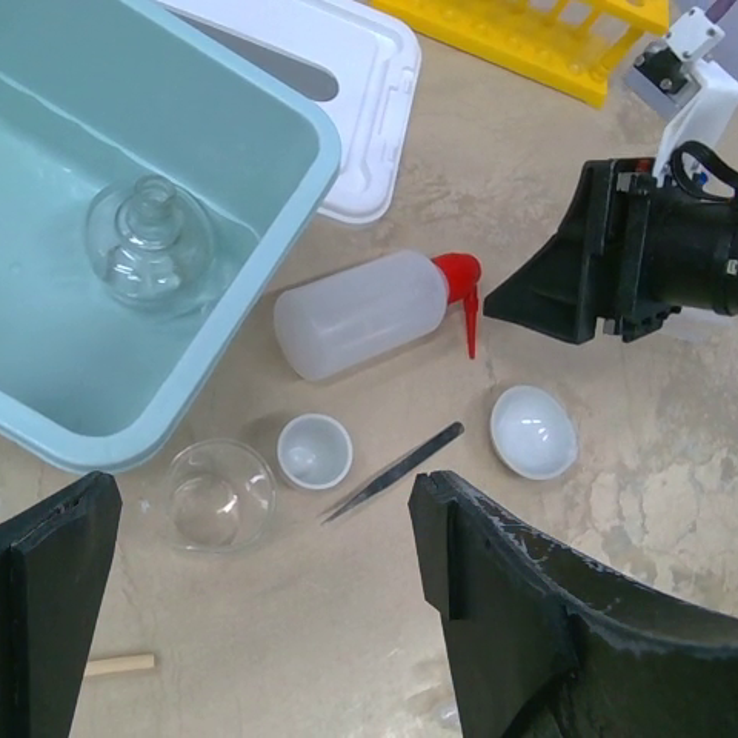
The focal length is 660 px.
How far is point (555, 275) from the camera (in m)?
0.39
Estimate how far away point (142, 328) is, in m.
0.41
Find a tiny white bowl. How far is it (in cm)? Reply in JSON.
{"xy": [315, 446], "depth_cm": 39.4}
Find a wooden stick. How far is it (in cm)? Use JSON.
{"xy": [139, 661], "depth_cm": 34.7}
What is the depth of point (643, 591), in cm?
8.3
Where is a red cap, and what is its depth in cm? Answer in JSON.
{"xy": [460, 268], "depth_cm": 45.2}
